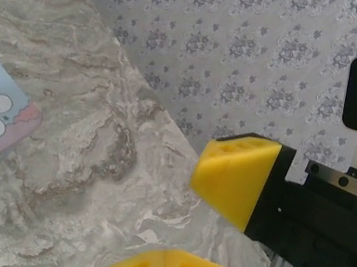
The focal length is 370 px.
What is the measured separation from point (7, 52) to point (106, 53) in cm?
20.3

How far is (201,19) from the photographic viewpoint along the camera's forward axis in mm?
649

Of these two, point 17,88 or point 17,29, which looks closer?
point 17,88

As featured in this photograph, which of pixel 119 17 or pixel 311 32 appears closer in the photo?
pixel 311 32

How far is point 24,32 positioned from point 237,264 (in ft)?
1.616

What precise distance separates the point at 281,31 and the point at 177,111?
0.780ft

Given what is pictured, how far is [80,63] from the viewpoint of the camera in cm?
56.3

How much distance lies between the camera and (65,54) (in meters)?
0.545

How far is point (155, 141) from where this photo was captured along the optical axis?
0.609 metres

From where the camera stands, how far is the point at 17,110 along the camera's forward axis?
330 millimetres

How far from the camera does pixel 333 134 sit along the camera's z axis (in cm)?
60.2

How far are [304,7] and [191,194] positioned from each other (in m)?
0.345

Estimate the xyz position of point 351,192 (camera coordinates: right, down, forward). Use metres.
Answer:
(0.081, 0.028, 0.177)

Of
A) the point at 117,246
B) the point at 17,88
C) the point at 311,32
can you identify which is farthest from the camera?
the point at 311,32

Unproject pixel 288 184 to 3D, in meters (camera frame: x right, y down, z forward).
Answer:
(0.058, 0.027, 0.198)

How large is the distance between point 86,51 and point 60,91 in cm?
12.0

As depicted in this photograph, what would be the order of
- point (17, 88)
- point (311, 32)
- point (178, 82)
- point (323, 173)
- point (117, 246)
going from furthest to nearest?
point (178, 82) → point (311, 32) → point (117, 246) → point (17, 88) → point (323, 173)

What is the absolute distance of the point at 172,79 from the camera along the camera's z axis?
70.1cm

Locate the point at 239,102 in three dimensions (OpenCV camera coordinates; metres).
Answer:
(0.106, -0.055, 0.655)

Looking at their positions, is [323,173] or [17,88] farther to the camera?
[17,88]

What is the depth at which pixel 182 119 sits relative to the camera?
71.2cm

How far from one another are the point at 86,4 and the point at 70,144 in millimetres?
328

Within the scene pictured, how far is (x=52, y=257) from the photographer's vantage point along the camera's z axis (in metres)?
0.370
